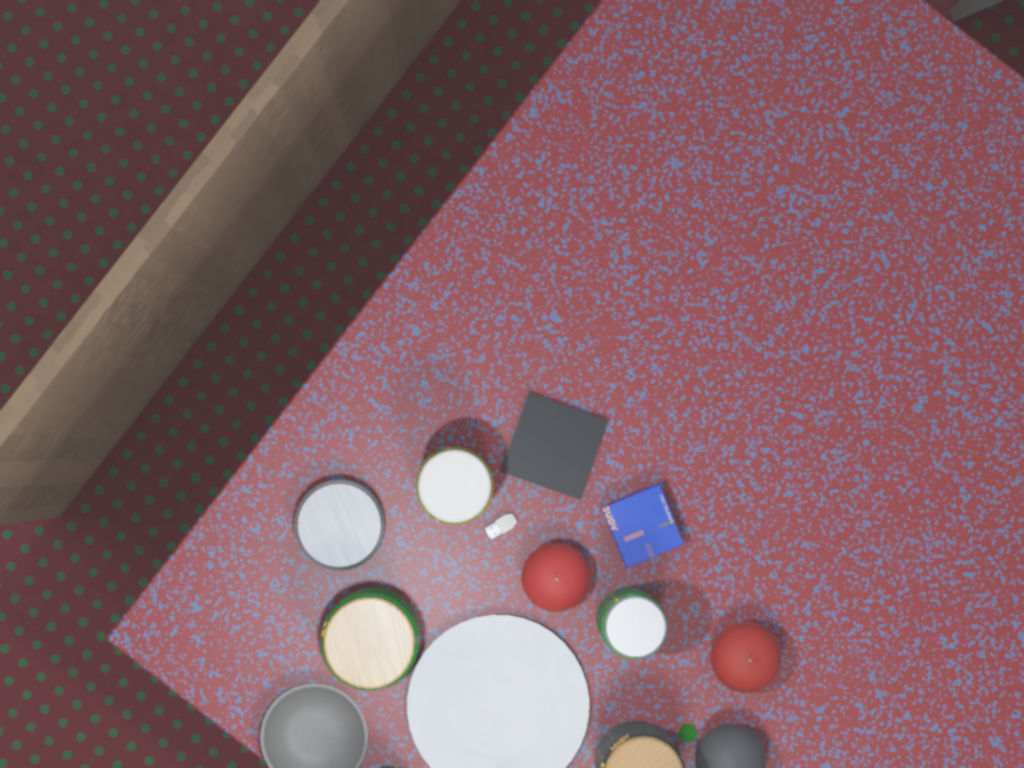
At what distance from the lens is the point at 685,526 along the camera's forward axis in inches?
111.14

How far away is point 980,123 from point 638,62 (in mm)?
331

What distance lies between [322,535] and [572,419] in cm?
26.0

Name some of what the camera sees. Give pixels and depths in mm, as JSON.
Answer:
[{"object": "tile", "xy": [554, 446], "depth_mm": 2814}, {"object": "coin", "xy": [687, 733], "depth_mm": 2816}]

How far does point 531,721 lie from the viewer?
2812 millimetres

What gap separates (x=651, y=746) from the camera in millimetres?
2675

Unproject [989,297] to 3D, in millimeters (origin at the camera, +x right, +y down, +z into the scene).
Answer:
(454, -82, 2832)

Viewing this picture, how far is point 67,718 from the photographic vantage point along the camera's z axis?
3546 mm

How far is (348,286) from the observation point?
11.690ft

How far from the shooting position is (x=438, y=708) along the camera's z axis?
2808mm

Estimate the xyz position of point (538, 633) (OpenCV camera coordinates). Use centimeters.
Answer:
(2.5, 23.5, 280.3)

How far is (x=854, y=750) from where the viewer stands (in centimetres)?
282.0

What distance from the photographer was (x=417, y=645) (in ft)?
8.870

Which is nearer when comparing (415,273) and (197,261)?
(415,273)

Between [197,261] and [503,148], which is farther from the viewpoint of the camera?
[197,261]

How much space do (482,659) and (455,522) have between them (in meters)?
0.172

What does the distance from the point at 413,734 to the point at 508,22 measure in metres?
1.091

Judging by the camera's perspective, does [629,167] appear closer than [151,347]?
Yes
